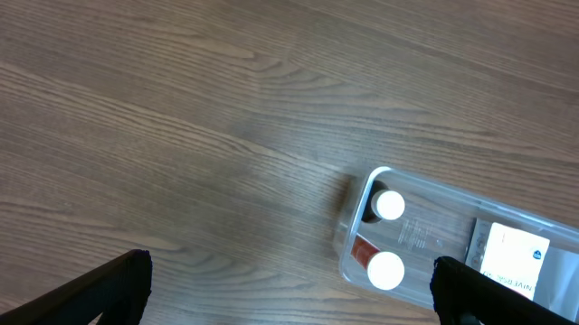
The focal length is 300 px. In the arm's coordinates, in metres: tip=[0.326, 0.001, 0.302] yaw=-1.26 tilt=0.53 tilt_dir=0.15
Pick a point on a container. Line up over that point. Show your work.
Container: pixel (441, 226)
Going straight down, the gripper lands at: (268, 202)
Offset right in the image ≈ 0.246 m
Offset up in the image ≈ -0.034 m
Image right, in the arm's axes = (cos(yaw), sin(yaw)) = (cos(-1.26), sin(-1.26)) = (0.306, -0.952)
Image up, in the arm's axes = (-sin(yaw), cos(yaw)) = (0.952, 0.306)
Move = offset right × image right + offset up × image up = 0.246 × (0.306, -0.952) + (-0.034) × (0.952, 0.306) = (0.043, -0.245) m
Goal = tip + move = (0.326, 0.001) + (0.043, -0.245) = (0.369, -0.244) m
Length of the move = √(0.043² + (-0.245)²) = 0.249 m
Already lined up (within 0.02 m)? 0.249 ≥ 0.02, so no
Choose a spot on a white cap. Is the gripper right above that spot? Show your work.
White cap: pixel (384, 264)
Going straight down, the gripper lands at: (268, 202)
Offset right in the image ≈ 0.104 m
Offset up in the image ≈ -0.047 m
Image right, in the arm's axes = (cos(yaw), sin(yaw)) = (cos(-1.26), sin(-1.26)) = (0.306, -0.952)
Image up, in the arm's axes = (-sin(yaw), cos(yaw)) = (0.952, 0.306)
Move = offset right × image right + offset up × image up = 0.104 × (0.306, -0.952) + (-0.047) × (0.952, 0.306) = (-0.013, -0.113) m
Goal = tip + move = (0.326, 0.001) + (-0.013, -0.113) = (0.313, -0.112) m
Length of the move = √((-0.013)² + (-0.113)²) = 0.114 m
Lined up (within 0.02 m)? 0.114 ≥ 0.02, so no
